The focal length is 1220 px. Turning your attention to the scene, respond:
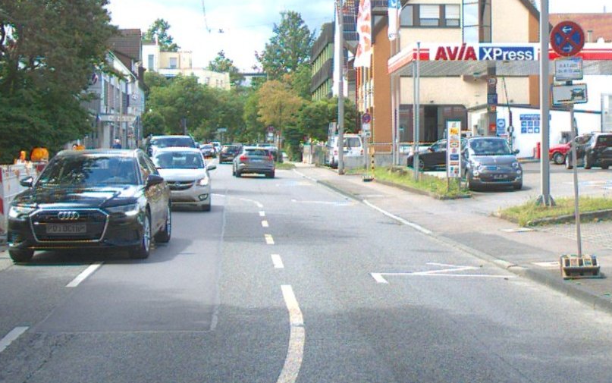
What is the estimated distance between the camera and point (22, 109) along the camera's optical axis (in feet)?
170

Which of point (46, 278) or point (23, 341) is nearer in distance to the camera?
point (23, 341)

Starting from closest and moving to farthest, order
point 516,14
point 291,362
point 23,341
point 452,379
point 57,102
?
point 452,379 < point 291,362 < point 23,341 < point 57,102 < point 516,14

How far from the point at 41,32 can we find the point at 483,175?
17160mm

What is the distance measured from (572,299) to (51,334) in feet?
18.7

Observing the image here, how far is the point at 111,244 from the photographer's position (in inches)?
662

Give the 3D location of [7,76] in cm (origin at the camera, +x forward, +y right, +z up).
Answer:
(5751, -1388, 514)

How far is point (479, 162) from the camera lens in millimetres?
35767

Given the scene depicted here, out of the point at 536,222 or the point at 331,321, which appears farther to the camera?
the point at 536,222

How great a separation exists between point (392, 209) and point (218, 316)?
66.2ft

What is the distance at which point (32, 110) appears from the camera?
5186cm

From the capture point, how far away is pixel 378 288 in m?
13.5

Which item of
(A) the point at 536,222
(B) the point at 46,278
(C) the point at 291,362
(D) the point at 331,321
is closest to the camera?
(C) the point at 291,362

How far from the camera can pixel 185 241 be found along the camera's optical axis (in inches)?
772

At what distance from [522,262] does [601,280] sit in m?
3.05

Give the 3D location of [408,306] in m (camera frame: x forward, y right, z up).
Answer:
(11.88, 0.99, -1.07)

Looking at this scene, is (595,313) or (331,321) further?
(595,313)

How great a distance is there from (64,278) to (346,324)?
4757 mm

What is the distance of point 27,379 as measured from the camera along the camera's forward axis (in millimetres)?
8015

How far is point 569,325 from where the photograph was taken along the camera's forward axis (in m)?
10.9

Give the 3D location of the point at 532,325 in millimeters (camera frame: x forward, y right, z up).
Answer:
(10965, 2035, -1150)

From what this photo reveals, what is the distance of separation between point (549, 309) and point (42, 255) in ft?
26.5

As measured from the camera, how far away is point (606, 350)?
9.59 metres
